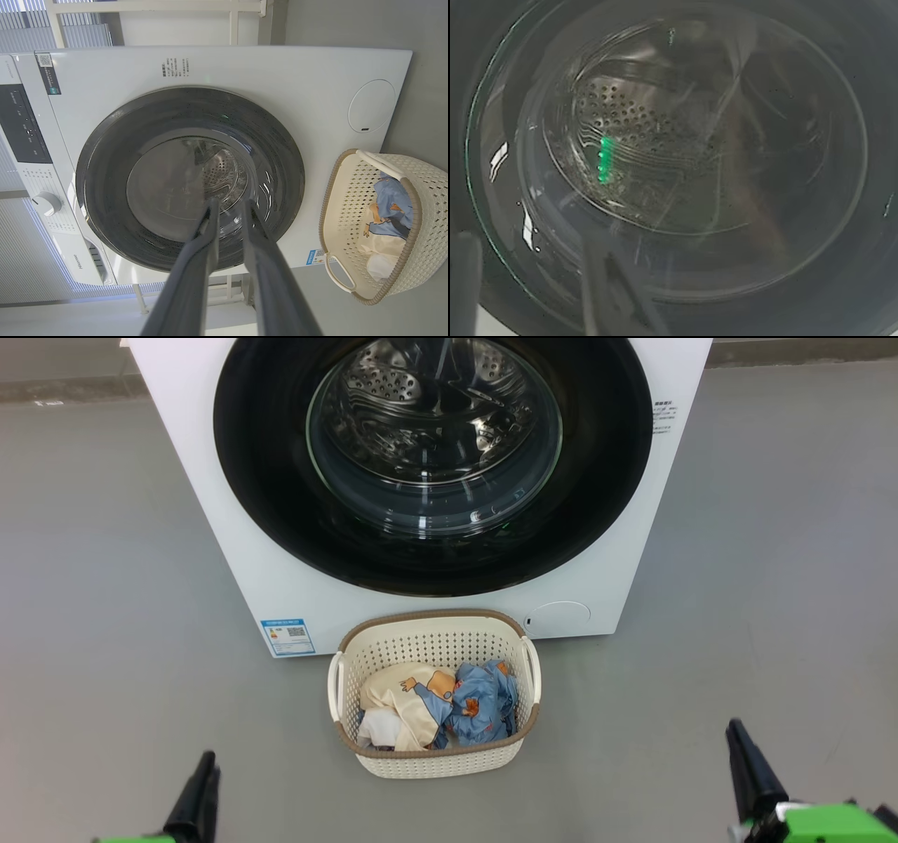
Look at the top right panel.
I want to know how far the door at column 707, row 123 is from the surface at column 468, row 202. 228 millimetres
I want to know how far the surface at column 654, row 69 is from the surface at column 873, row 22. 182 millimetres
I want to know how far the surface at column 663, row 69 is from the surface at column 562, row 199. 162 millimetres
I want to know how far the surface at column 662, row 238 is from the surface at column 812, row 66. 226 millimetres
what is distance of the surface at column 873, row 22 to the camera 426 millimetres
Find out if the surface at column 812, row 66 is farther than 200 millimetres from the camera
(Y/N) Y
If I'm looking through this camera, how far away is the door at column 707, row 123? 548 millimetres
